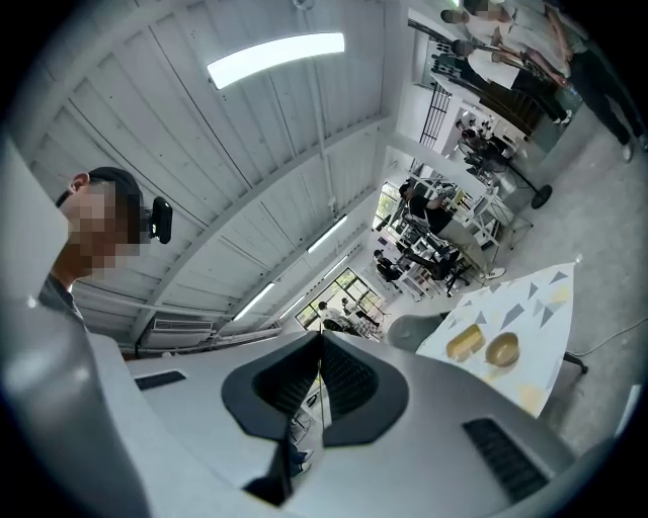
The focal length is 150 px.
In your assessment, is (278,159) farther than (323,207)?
No

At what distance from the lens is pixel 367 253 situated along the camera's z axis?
15.958 ft

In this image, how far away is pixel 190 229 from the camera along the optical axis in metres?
1.49

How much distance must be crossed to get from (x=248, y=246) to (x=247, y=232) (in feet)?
1.05

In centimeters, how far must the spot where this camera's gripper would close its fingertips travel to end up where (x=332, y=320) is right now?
317.2

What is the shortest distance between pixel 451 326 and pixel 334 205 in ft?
10.54

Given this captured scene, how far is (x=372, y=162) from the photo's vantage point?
3.20m

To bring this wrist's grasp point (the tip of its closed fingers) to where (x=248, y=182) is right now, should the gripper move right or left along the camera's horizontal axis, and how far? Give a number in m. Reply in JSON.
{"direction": "left", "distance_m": 0.922}

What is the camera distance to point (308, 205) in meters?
2.85

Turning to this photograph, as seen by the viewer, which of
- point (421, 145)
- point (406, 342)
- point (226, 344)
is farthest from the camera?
point (226, 344)

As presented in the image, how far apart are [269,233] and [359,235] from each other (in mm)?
3082

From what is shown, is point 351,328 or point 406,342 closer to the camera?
point 406,342

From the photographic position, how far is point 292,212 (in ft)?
8.74

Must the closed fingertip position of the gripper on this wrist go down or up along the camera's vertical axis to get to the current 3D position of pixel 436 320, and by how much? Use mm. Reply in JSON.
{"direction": "down", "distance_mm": 409}

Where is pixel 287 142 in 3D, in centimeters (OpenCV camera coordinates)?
(-45.8, -143.2, 161.4)

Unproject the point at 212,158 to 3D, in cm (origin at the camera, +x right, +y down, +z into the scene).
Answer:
(-111.8, -99.1, 117.2)

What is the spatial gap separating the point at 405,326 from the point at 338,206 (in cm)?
309.4

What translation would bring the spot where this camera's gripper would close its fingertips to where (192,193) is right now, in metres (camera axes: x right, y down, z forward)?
(-1.381, -0.727, 1.155)

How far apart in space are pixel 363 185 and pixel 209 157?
346.4 centimetres

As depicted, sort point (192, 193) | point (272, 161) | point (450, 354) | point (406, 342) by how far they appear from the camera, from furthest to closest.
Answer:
1. point (272, 161)
2. point (192, 193)
3. point (406, 342)
4. point (450, 354)

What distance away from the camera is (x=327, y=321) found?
3031 mm

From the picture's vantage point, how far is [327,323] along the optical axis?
303.2 centimetres

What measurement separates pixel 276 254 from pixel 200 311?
1.96 metres

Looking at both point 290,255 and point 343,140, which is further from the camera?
point 290,255

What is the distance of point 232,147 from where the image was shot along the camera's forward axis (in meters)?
1.24

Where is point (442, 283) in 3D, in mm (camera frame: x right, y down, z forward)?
(2458, 549, 2683)

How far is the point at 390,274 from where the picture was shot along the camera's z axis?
359.1cm
